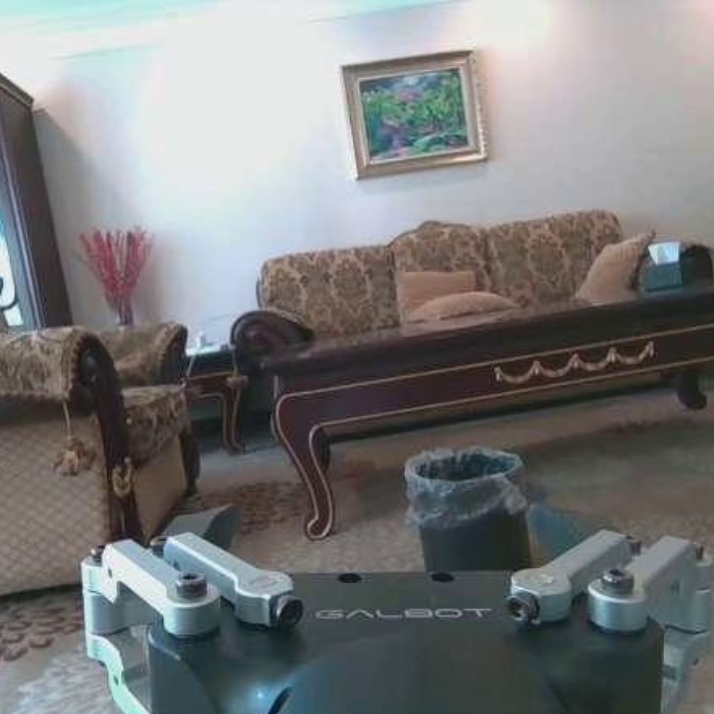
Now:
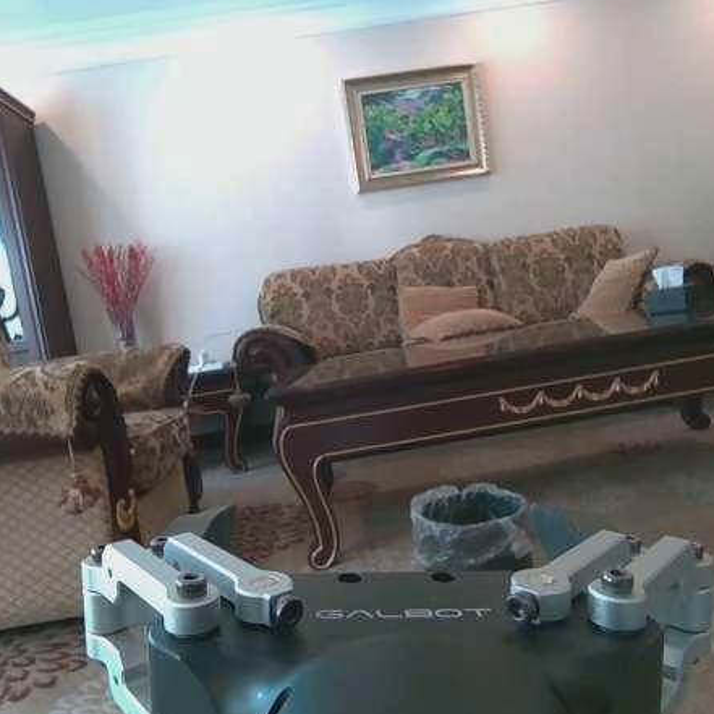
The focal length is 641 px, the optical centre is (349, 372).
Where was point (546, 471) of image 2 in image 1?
[542, 448]
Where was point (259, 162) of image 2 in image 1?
[258, 148]
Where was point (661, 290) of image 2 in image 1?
[657, 266]
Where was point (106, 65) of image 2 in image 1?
[104, 51]
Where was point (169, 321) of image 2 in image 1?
[167, 306]
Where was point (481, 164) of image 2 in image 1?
[479, 150]
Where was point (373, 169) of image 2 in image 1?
[371, 155]
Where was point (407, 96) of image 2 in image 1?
[405, 82]
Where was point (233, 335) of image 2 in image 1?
[231, 318]
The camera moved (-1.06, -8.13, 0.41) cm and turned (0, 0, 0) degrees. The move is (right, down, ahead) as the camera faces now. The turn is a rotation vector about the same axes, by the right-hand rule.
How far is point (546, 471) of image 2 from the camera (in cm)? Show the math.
Match in image 1: (542, 448)
Lens distortion: small
With the camera's turn undone = (542, 448) rotated by (0, 0, 0) degrees = (542, 448)
Shift in y = 448 − 471 = -23 px
Pixels from centre = 448 − 372 = 76 px
Depth = (focal length × move down − pixels from centre × move ahead) ÷ shift = (641 × (-8.13) − 76 × 0.41) ÷ (-23) = (-5211.33 − 31.16) ÷ (-23) = -5242.49 ÷ (-23) = 227.9 cm
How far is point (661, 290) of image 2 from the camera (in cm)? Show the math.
Match in image 1: (657, 266)
Lens distortion: small
With the camera's turn undone = (657, 266) rotated by (0, 0, 0) degrees = (657, 266)
Shift in y = 266 − 290 = -24 px
Pixels from centre = 266 − 372 = -106 px
Depth = (focal length × move down − pixels from centre × move ahead) ÷ shift = (641 × (-8.13) − (-106) × 0.41) ÷ (-24) = (-5211.33 − (-43.46)) ÷ (-24) = -5167.87 ÷ (-24) = 215.3 cm
